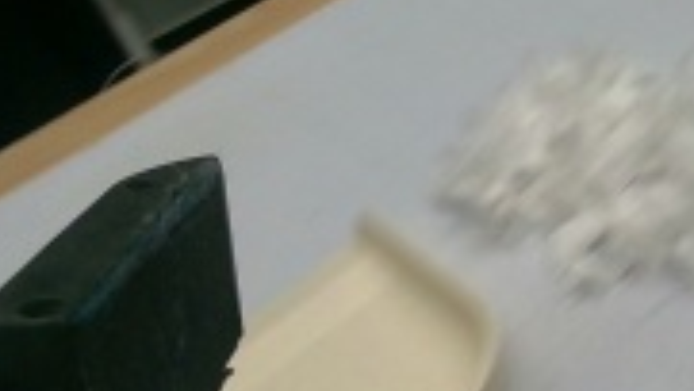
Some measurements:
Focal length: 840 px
Between the spot at pixel (669,1) and the spot at pixel (508,316), which is at greater depth? Answer in a sentence.
The spot at pixel (669,1) is further.

Between the spot at pixel (396,293) and the spot at pixel (182,155), which is at greater depth? Answer in a sentence.
The spot at pixel (182,155) is further.

Between the spot at pixel (485,1) and the spot at pixel (277,262), which is at greater depth? Answer in a sentence.
The spot at pixel (485,1) is further.

If I'm looking through this camera, how far away is the spot at pixel (423,354)? Tell me briefly.
0.245 m.

How long would a straight line from the spot at pixel (423,354) to the spot at pixel (508,316) be? Tell me briefly.
Approximately 0.028 m.

Length of the straight line joining the spot at pixel (396,293) and the spot at pixel (277,262)? Tell me briefly.
About 0.055 m, straight-line.

